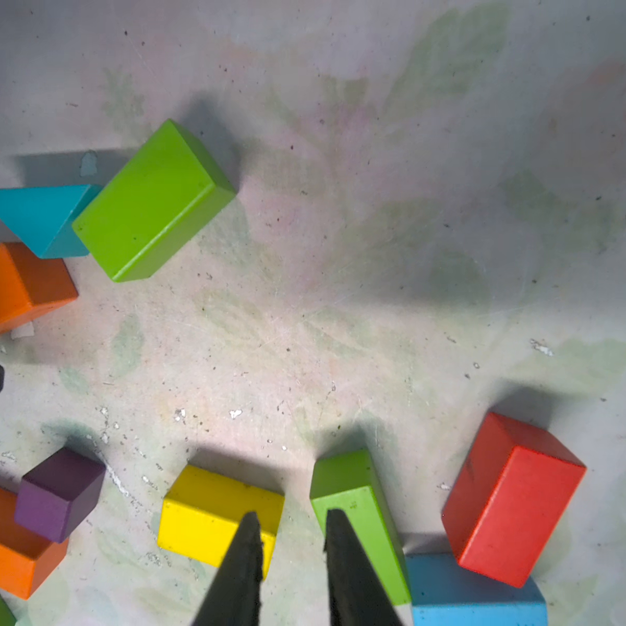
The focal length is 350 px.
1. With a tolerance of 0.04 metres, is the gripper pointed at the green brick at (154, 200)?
No.
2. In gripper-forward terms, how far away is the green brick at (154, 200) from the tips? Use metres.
About 0.08 metres, forward only.
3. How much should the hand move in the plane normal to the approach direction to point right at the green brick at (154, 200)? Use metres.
You'd move 0.05 metres to the left and 0.06 metres up.
